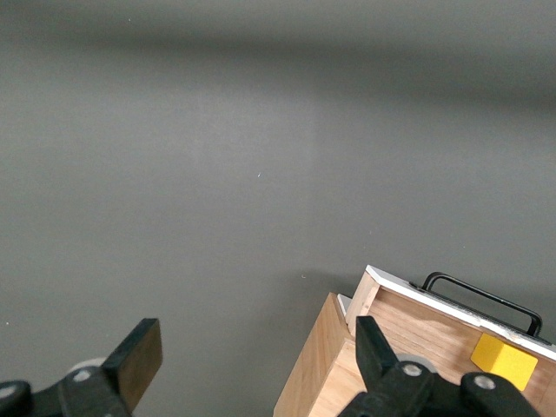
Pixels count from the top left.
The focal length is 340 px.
Question: How far back from the lens is the spot at pixel (288, 23), in centimetres? Write numbers in words.
Answer: Sixty centimetres.

Question: Range to the spot at pixel (325, 108), in centimetres? Write numbers in words.
Answer: Sixty-one centimetres.

Question: Taking 80 centimetres as the threshold, is the spot at pixel (220, 320) beyond it from the camera? True or false?
Answer: False.

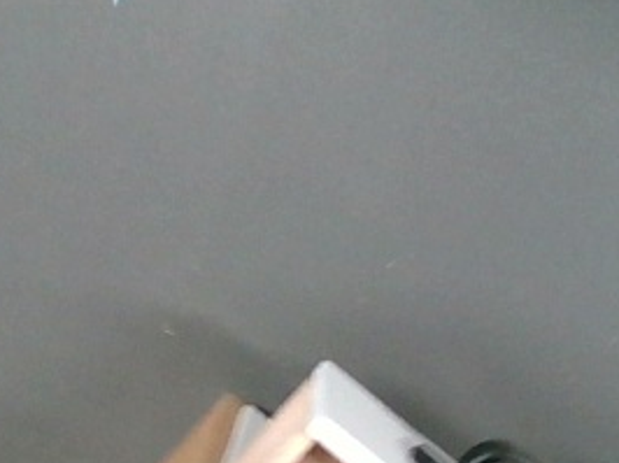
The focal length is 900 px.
Question: How far back from the lens is the spot at pixel (531, 196), in centimetres? Write numbers in words.
Answer: Fifty-five centimetres.

Question: Range to the spot at pixel (31, 264), in centimetres? Write numbers in words.
Answer: Fifty-seven centimetres.

Question: Taking 30 centimetres as the threshold, is the spot at pixel (245, 96) beyond it from the camera? True or false?
Answer: True.

